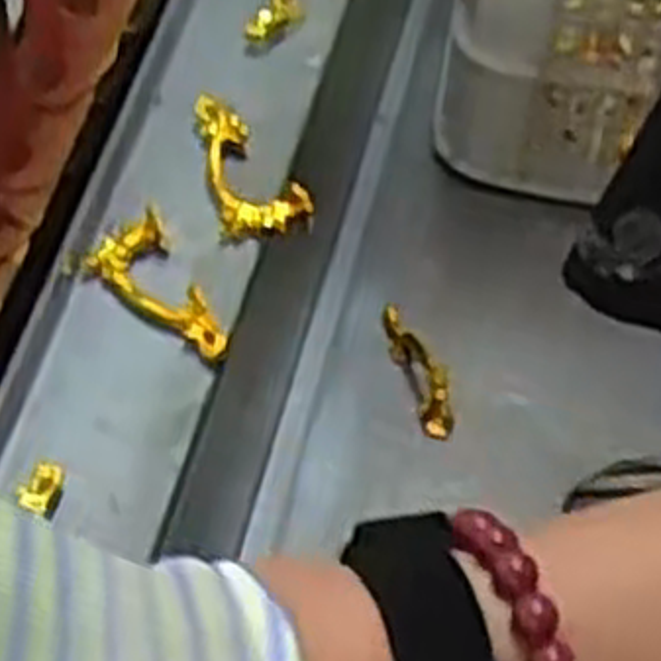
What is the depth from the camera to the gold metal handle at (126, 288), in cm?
66.6
